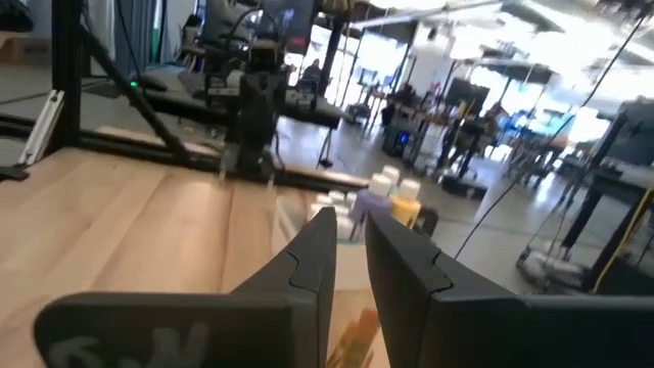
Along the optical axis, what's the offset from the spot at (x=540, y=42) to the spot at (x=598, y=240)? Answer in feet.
Roughly -3.2 feet

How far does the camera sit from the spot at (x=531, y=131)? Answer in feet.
Roughly 15.6 feet

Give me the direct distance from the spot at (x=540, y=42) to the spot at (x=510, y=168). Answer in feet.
Roughly 5.9 feet

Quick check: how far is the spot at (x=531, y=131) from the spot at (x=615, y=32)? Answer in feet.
Roughly 4.9 feet

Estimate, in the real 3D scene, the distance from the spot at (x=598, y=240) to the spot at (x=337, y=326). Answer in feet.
Roughly 14.7 feet

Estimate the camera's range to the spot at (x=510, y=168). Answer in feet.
Roughly 16.1 feet

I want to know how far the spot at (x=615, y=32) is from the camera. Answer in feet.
Roughly 13.8 feet

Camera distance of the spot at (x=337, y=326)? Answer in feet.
Roughly 1.3 feet

